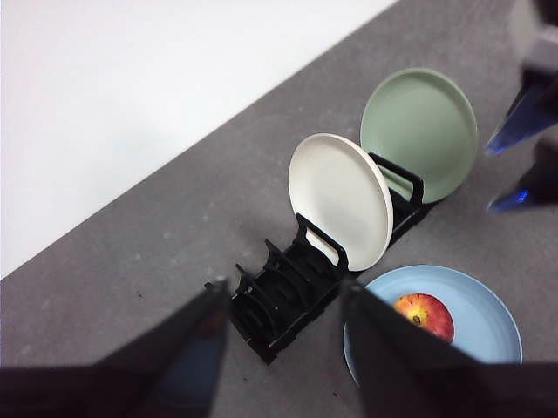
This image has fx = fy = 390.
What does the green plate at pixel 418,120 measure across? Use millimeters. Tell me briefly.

Probably around 181 millimeters.

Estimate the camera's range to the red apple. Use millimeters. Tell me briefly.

Somewhere near 447 millimeters.

